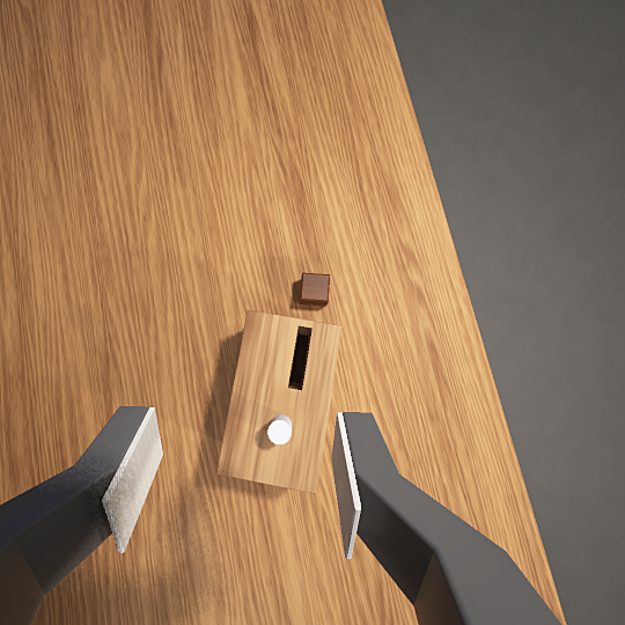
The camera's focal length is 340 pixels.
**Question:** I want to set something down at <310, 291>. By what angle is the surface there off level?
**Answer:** around 0°

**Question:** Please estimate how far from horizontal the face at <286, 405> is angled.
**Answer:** around 0°

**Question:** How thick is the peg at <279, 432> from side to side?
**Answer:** around 1.5 cm

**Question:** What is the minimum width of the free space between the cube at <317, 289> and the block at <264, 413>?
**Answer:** around 2.3 cm

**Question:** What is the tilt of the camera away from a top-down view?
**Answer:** around 9°

